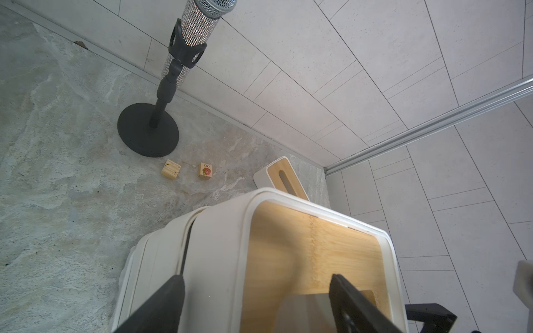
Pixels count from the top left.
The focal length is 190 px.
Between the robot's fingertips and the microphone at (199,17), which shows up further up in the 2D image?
the microphone at (199,17)

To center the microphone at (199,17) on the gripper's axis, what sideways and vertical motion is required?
left by 3 in, then up by 6 in

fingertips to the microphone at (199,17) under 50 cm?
yes

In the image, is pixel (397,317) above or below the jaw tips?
below

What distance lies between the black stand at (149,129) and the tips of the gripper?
15 in

